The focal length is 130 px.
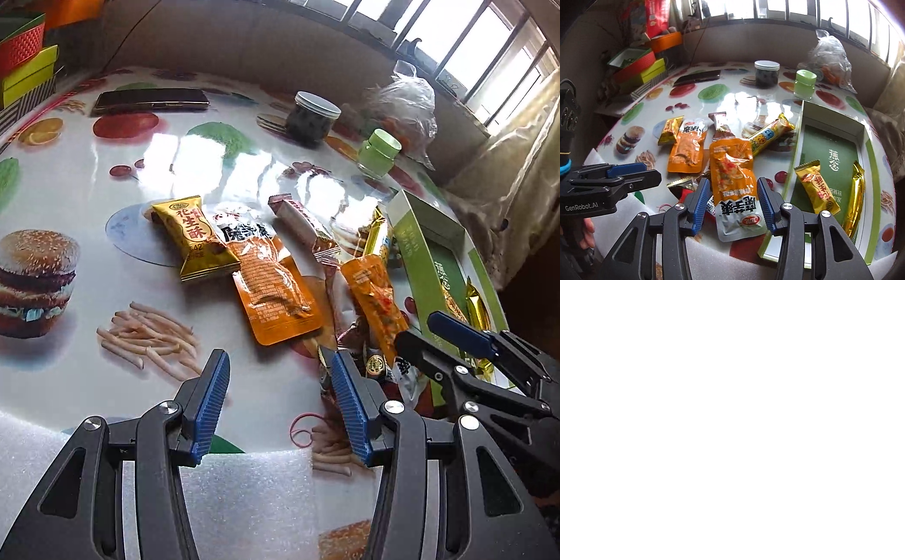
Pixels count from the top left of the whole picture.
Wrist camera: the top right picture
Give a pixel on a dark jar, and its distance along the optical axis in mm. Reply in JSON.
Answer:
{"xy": [767, 74], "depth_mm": 308}

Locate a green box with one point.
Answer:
(799, 140)

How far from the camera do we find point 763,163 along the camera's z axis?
0.18 m

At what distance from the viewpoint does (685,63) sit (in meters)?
0.60

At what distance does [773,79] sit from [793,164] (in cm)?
27.4

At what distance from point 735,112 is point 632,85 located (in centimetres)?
52.7

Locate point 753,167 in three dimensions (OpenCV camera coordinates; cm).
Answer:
(2.9, 2.8, 17.5)

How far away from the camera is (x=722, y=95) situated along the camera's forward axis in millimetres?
308

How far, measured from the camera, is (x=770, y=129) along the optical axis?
0.613 feet

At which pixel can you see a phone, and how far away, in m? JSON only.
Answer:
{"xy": [698, 77], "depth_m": 0.389}

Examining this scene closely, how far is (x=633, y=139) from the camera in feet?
0.79

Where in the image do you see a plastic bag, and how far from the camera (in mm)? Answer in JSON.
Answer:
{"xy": [829, 58], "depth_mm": 273}

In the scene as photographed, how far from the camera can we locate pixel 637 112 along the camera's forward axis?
317mm

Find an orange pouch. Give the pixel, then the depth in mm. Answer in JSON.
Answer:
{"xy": [733, 170], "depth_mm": 147}

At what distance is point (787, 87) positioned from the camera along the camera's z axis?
320mm

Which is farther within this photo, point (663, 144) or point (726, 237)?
point (663, 144)

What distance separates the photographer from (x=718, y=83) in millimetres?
359

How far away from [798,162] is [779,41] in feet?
1.77

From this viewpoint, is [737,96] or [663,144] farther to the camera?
[737,96]

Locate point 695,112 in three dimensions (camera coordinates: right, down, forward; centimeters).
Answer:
(-7.8, -7.4, 27.2)

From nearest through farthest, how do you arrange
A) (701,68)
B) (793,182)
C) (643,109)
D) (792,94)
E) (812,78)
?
(793,182) → (812,78) → (792,94) → (643,109) → (701,68)

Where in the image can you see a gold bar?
[856,194]

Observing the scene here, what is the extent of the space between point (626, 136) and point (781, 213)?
352 millimetres
